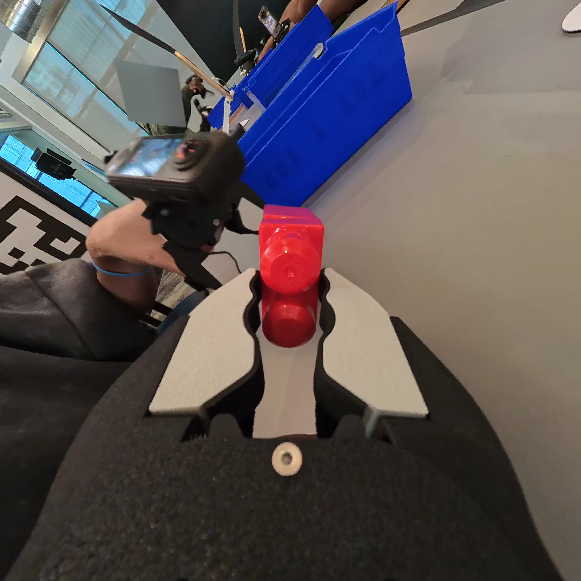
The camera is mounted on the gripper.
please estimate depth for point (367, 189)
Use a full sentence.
From the look of it, point (367, 189) is 11.9 inches from the camera.
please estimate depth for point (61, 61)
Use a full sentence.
From the look of it, point (61, 61) is 136.6 inches from the camera.
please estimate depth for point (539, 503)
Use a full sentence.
From the look of it, point (539, 503) is 4.1 inches from the camera.
